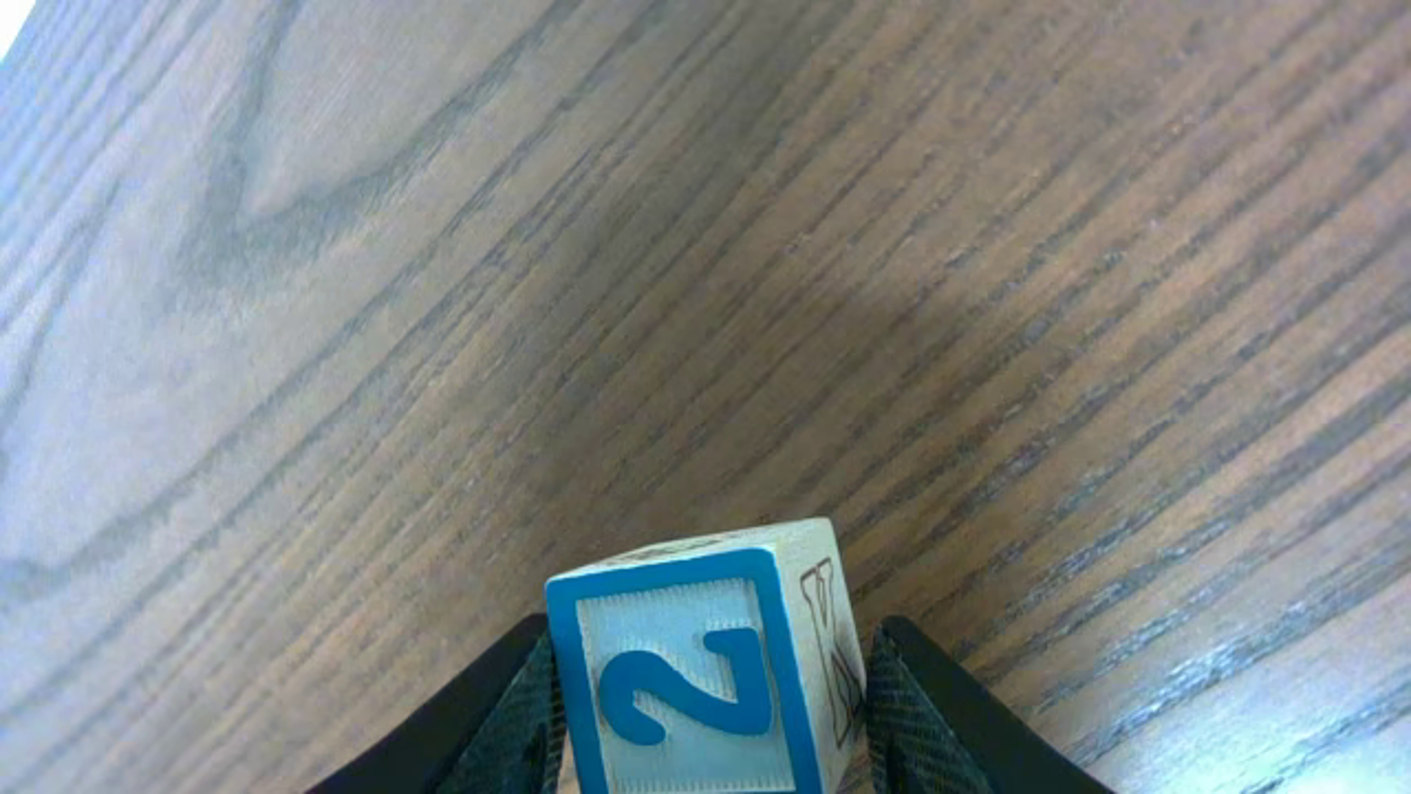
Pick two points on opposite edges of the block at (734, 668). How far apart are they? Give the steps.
Physical span: about 3.9 cm
Opposite edges: (565, 696), (859, 649)
Span in the image = sqrt((859 - 565)^2 + (696 - 649)^2) = 298 px
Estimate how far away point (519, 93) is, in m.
0.13
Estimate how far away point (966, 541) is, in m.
0.10
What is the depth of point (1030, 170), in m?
0.10
